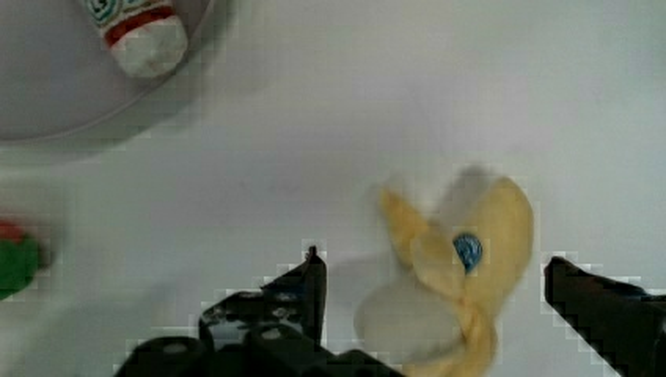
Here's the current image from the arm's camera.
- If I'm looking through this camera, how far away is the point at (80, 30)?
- about 25.6 centimetres
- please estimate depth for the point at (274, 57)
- about 26.8 centimetres
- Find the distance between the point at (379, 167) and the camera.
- about 26.5 centimetres
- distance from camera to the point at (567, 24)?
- about 27.6 centimetres
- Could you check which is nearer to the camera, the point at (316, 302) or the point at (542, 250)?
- the point at (316, 302)
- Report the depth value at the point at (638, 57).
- about 27.4 centimetres
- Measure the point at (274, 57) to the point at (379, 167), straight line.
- about 8.4 centimetres
